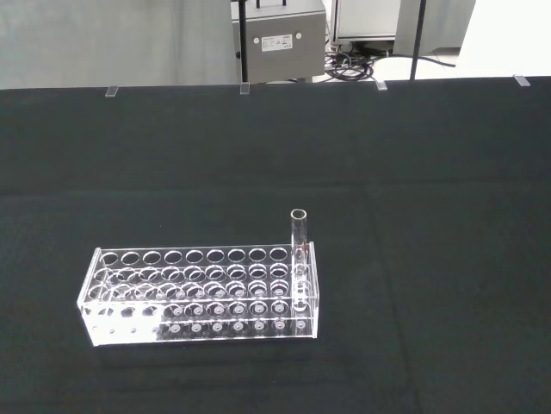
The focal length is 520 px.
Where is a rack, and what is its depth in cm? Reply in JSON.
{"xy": [201, 294], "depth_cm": 58.7}
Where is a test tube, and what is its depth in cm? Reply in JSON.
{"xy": [299, 234], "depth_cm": 54.5}
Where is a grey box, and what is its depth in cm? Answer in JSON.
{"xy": [281, 39], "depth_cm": 178.6}
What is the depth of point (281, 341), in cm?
59.2
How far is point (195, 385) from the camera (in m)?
0.550
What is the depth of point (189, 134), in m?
0.918
